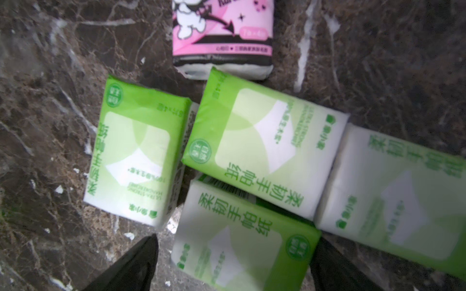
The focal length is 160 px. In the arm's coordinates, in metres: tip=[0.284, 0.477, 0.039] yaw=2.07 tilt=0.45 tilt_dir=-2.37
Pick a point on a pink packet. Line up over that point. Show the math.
Pink packet: pixel (221, 37)
Spot straight below the gripper: (231, 242)
Gap right in the picture: about -0.005 m
Gap up in the picture: about 0.103 m
Picture right, in the arm's axes = (cos(yaw), sin(yaw)) = (cos(2.07), sin(2.07)) = (-0.479, 0.878)
Picture up, in the arm's axes = (-sin(yaw), cos(yaw)) = (-0.878, -0.479)
Move = gap right * picture right + gap up * picture up = -0.005 * (-0.479, 0.878) + 0.103 * (-0.878, -0.479) = (-0.088, -0.054) m
Target = tip + move = (0.284, 0.477) + (-0.088, -0.054) = (0.196, 0.423) m
Distance to move = sqrt((-0.088)^2 + (-0.054)^2) = 0.103 m
Lined up before moving (within 0.02 m)? 0.103 >= 0.02, so no
